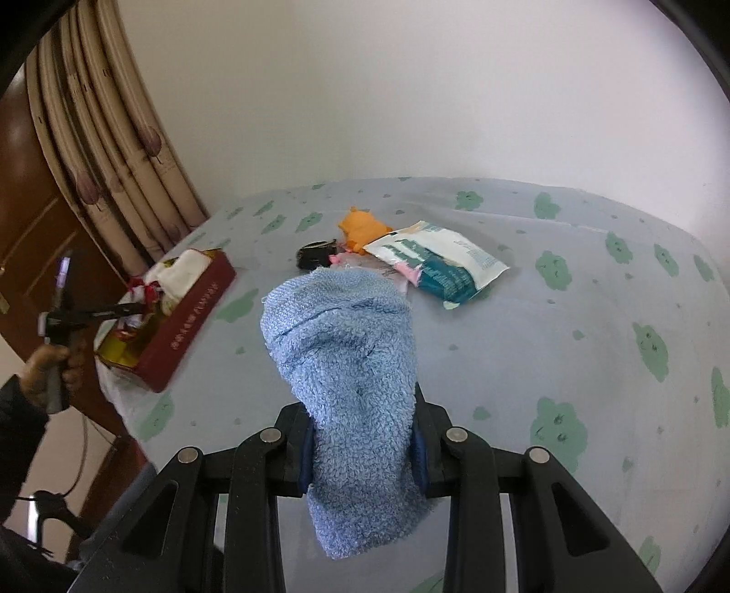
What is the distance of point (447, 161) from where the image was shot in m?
0.47

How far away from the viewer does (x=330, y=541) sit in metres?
0.06

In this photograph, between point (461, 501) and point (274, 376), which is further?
point (274, 376)

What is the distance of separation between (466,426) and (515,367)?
65mm

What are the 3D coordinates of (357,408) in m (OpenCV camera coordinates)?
(-0.002, 0.030, 0.080)

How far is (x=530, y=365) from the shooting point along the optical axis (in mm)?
200

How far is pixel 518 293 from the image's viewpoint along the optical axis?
25.6cm

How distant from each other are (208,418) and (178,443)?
4.8 centimetres

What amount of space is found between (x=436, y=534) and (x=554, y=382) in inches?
5.67

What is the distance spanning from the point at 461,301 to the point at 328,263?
0.595 ft

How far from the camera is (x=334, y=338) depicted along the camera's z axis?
0.295 ft

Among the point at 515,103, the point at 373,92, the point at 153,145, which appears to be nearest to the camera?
the point at 515,103

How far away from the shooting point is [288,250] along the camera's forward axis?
44.1 cm

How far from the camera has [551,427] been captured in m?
0.16

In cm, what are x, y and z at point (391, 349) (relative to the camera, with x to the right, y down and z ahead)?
(0.9, 1.3, 9.2)

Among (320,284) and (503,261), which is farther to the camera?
(503,261)

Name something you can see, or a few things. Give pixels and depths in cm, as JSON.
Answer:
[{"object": "blue fluffy towel", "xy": [347, 347], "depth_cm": 9.0}, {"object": "tin", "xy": [192, 315], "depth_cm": 33.5}, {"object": "black hair clip", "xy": [315, 256], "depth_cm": 36.7}, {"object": "cloud-print tablecloth", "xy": [570, 347], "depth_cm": 19.6}, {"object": "orange plush", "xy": [363, 226], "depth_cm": 35.2}]

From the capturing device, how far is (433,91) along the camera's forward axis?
1.217ft
